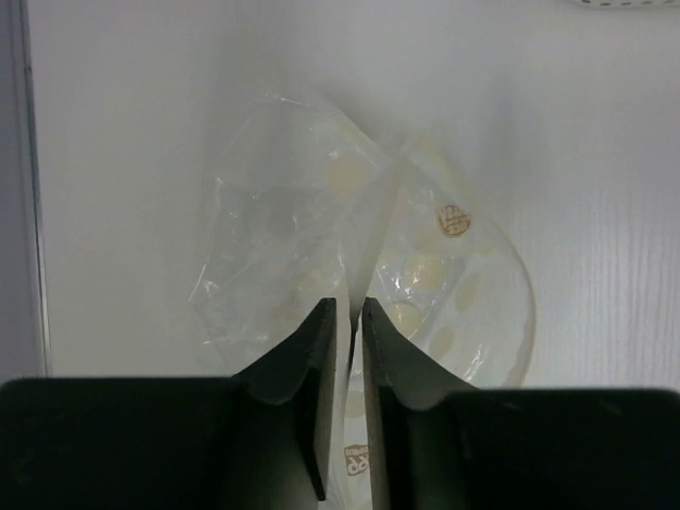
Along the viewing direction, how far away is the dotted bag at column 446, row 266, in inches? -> Looking through the camera, the dotted bag at column 446, row 266 is about 11.9 inches away.
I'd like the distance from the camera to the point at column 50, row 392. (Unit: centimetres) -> The point at column 50, row 392 sits 3.4 centimetres from the camera.
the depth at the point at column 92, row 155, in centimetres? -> The camera is separated from the point at column 92, row 155 by 37.0 centimetres.
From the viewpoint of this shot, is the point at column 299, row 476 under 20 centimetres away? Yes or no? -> yes
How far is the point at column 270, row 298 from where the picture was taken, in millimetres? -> The camera is separated from the point at column 270, row 298 by 340 millimetres.
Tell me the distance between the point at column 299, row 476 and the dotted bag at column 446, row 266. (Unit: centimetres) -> Measured in 3D, the distance from the point at column 299, row 476 to the dotted bag at column 446, row 266 is 24.9 centimetres.
